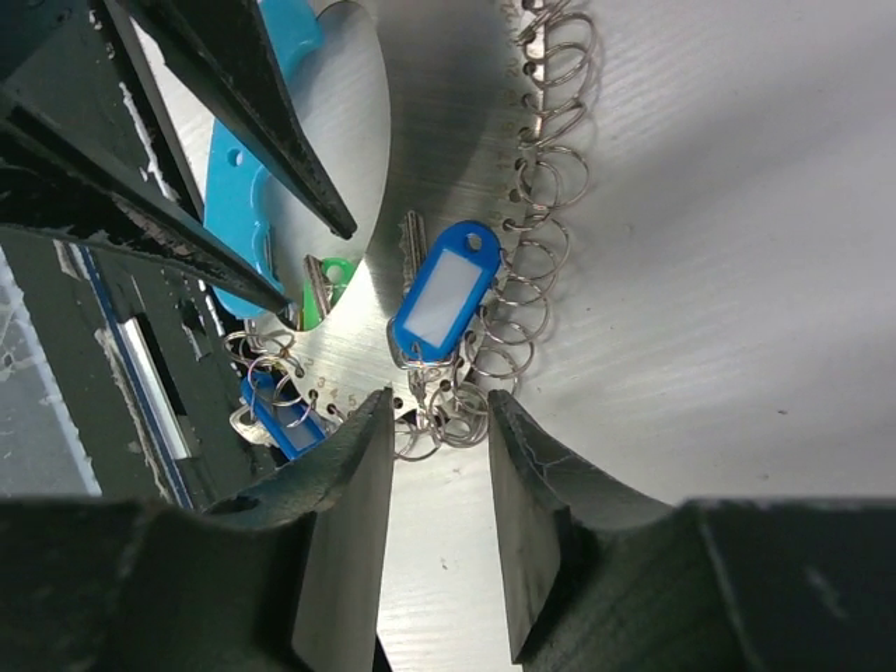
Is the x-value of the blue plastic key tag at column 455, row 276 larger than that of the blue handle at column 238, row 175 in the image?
yes
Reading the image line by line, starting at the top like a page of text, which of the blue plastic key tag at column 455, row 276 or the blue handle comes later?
the blue plastic key tag
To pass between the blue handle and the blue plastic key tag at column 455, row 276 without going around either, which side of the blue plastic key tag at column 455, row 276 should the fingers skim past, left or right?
left
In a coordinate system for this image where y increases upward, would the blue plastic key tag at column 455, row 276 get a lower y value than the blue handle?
yes
